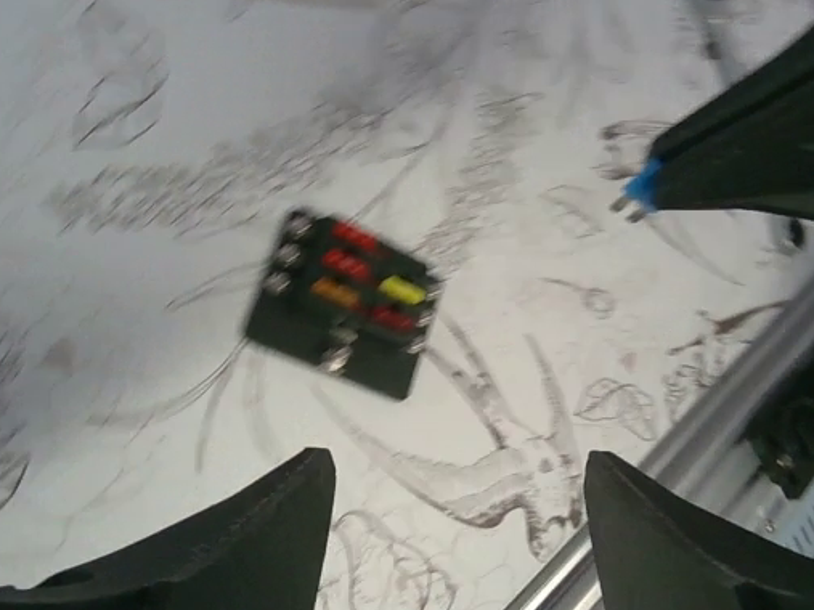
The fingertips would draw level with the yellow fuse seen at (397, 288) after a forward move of 14.5 cm.
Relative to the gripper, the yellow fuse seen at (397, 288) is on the left.
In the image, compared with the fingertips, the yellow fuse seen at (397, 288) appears higher.
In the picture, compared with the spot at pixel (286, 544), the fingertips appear higher.
